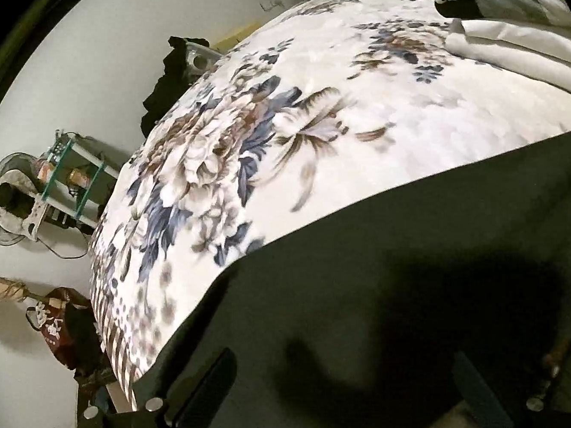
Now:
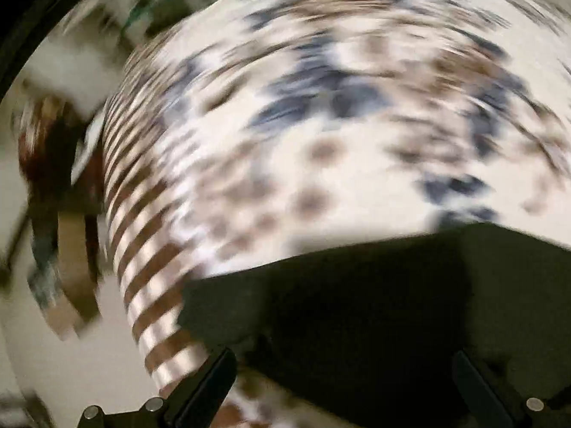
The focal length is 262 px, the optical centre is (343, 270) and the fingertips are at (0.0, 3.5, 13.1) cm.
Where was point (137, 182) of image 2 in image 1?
[112, 337]
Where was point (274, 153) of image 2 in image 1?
[149, 290]
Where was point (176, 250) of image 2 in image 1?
[134, 368]
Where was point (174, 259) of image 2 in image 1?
[135, 373]
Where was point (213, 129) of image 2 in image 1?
[127, 290]
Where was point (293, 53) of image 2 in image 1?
[147, 213]
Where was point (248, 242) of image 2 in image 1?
[154, 349]
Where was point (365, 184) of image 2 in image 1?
[183, 283]
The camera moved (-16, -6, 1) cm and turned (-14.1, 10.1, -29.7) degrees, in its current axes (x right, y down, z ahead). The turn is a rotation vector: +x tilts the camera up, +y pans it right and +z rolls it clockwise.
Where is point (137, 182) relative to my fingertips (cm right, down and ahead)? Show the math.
In image 1: (112, 337)
Lens distortion: too large to triangulate
Estimated depth ≈ 18.2 cm
Right of the camera ≈ -19.6 cm
Down from the camera ≈ -8.4 cm
Offset = (right, down, depth) − fingertips = (-19.6, -8.4, 18.2) − (0.0, 3.5, 13.1) = (-19.6, -11.9, 5.1) cm
Between the fingers? no
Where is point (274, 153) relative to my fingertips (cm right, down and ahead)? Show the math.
In image 1: (149, 290)
Lens distortion: too large to triangulate
Estimated depth ≈ 15.6 cm
Right of the camera ≈ -4.5 cm
Down from the camera ≈ -7.7 cm
Offset = (right, down, depth) − fingertips = (-4.5, -7.7, 15.6) − (0.0, 3.5, 13.1) = (-4.5, -11.2, 2.5) cm
Between the fingers? no
